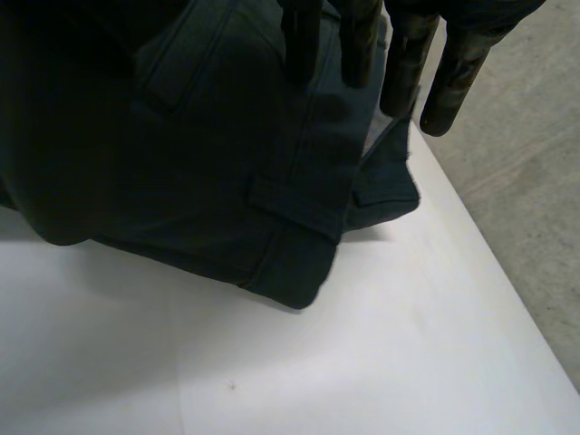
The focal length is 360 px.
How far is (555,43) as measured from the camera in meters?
0.530

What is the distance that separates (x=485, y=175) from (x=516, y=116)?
10.0 centimetres

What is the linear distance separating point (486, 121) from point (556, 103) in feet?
0.312

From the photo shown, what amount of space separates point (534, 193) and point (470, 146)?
12.5cm

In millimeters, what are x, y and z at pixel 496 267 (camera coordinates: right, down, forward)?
(306, 78, 519)

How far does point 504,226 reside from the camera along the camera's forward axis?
1.788 feet

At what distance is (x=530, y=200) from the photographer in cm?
52.5

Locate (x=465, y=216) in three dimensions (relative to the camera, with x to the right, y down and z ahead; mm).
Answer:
(279, 2, 555)

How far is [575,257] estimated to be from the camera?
0.478 m

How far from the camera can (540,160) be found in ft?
1.716

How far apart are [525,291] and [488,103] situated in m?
0.304

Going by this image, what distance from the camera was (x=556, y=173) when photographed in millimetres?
506

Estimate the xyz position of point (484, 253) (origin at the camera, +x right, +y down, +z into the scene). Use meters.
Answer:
(0.290, 0.057, 0.521)

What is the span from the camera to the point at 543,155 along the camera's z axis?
52.1 centimetres

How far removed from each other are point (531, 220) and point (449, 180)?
14.1 cm

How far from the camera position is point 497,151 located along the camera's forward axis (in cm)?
56.7

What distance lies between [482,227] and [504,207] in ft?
0.147

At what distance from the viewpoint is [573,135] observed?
1.639 ft
